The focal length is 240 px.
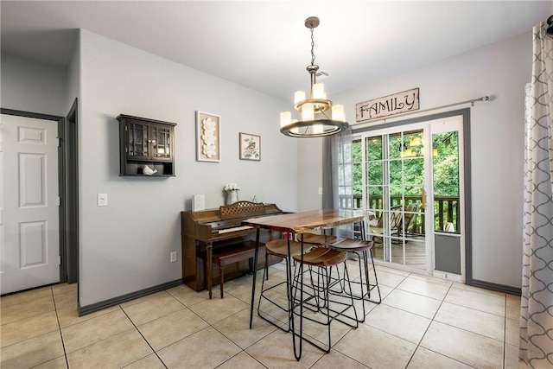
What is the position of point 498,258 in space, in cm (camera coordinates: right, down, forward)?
(250, 83, 274)

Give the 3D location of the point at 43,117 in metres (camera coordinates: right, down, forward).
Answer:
(-2.84, -0.81, 2.97)

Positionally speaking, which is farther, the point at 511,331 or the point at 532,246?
the point at 511,331

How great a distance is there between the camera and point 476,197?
2877 millimetres

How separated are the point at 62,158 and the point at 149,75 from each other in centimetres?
157

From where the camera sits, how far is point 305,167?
15.1ft

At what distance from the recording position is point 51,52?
8.96ft

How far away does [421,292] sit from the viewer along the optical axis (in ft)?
9.05

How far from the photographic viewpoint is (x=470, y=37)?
8.61 ft

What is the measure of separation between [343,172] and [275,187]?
1.18 metres

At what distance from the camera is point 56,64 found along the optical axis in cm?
299

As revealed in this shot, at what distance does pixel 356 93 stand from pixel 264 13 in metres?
2.22

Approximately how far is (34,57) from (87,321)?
2973 mm

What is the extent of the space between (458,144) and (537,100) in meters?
1.51

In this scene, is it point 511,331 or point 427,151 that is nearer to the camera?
point 511,331

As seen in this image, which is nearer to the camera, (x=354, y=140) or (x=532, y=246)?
(x=532, y=246)

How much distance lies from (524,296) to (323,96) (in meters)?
2.08

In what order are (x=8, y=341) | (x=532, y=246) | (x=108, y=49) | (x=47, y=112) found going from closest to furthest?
(x=532, y=246)
(x=8, y=341)
(x=108, y=49)
(x=47, y=112)

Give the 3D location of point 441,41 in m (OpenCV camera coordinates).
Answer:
(1.81, -1.57, 2.69)

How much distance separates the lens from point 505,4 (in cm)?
214

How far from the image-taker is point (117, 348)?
6.13 ft

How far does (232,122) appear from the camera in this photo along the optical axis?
3635 millimetres

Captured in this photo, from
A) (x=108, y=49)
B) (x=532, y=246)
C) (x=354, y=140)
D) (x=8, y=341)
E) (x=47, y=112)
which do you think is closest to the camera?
(x=532, y=246)
